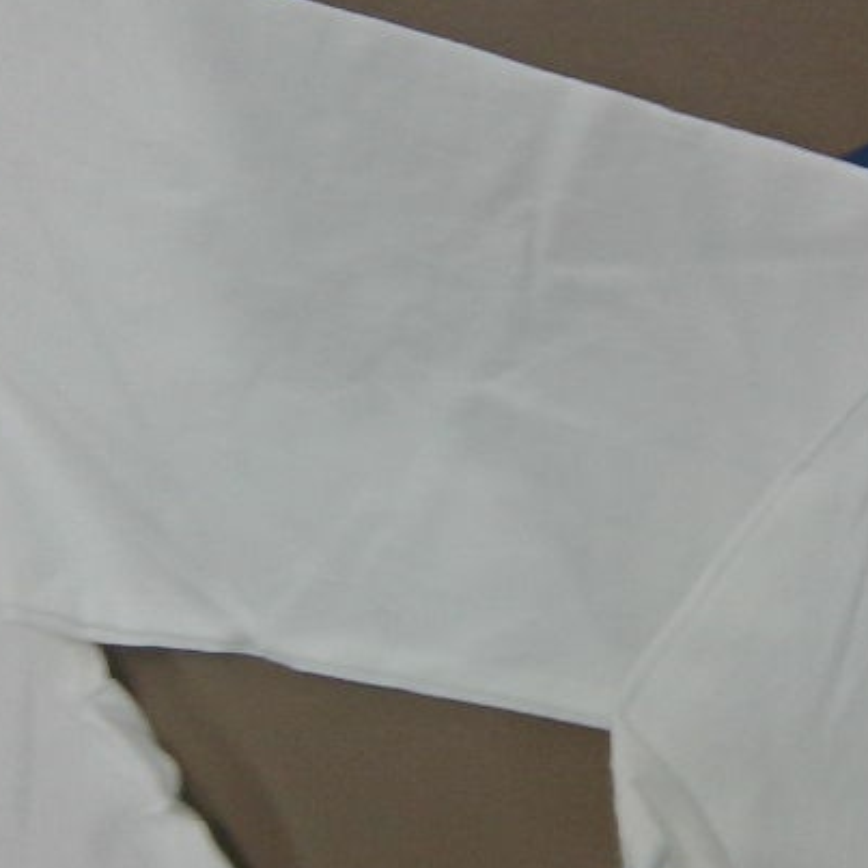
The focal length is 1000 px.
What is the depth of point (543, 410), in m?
0.277
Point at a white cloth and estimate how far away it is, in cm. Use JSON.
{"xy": [322, 339], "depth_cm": 28.8}
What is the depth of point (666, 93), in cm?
26.3
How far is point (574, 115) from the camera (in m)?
0.260
